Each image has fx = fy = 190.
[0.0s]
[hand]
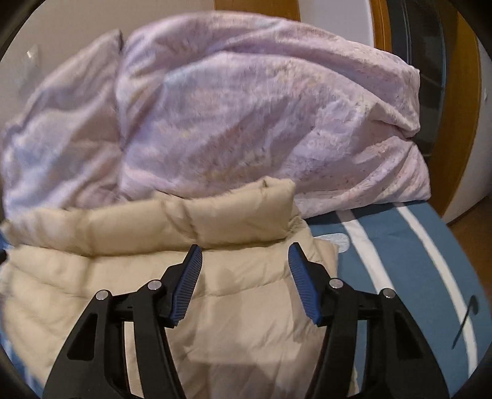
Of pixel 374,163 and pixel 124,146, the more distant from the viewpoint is pixel 124,146.
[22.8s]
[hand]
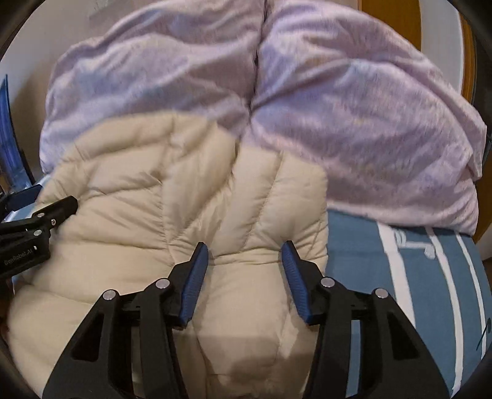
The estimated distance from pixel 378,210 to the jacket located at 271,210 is seventeen centimetres.
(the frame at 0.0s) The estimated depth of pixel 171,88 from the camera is eighteen centimetres.
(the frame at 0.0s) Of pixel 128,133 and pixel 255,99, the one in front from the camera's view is pixel 255,99.
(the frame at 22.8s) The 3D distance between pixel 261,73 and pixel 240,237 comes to twenty centimetres.
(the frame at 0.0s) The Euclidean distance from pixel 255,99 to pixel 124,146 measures twenty-two centimetres.
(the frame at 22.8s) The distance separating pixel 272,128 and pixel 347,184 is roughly eleven centimetres.
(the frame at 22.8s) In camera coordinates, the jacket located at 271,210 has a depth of twelve centimetres.
